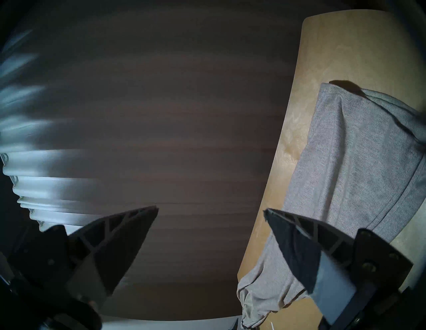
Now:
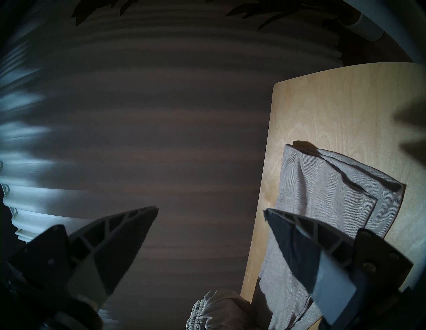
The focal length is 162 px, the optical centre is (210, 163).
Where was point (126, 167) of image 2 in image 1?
[128, 122]
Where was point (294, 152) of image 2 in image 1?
[335, 90]
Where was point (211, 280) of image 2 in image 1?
[216, 235]
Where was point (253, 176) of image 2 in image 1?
[263, 133]
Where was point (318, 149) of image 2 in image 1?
[362, 89]
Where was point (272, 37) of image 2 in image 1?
out of view
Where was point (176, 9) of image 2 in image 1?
out of view
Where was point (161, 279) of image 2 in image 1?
[167, 234]
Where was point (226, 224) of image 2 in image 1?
[232, 181]
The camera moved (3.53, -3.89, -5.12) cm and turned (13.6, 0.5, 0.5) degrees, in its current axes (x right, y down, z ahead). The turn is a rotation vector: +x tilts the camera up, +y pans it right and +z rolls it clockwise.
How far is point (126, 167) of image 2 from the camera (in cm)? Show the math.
Match in image 1: (128, 122)
Lens distortion: small
Corrected for the turn = (128, 122) rotated by (-13.6, -0.5, -0.5) degrees = (129, 162)
Shift in y = 162 - 167 = -5 px, too small to triangulate
Depth by eye ~ 95.8 cm
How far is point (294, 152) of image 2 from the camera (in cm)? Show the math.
Match in image 1: (335, 90)
Lens distortion: too large to triangulate
Depth by eye ~ 29.9 cm
